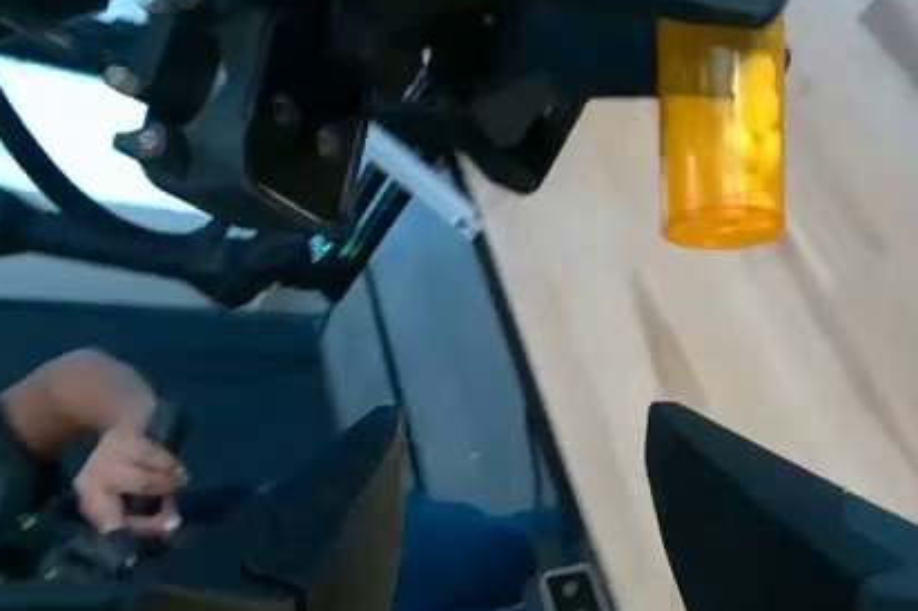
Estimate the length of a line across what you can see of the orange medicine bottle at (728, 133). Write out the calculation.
Actual span ≈ 2.0 cm
Edge pixels: (660, 133), (783, 133)
Apparent span = 783 - 660 = 123 px
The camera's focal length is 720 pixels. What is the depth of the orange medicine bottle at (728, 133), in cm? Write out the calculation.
Depth = focal length * actual span / apparent span = 720 * 2.0 / 123 = 11.7 cm
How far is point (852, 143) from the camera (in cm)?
36.7
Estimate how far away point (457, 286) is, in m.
2.10
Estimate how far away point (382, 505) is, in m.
0.09
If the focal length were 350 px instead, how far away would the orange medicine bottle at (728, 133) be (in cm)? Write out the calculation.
Depth = focal length * actual span / apparent span = 350 * 2.0 / 123 = 5.7 cm
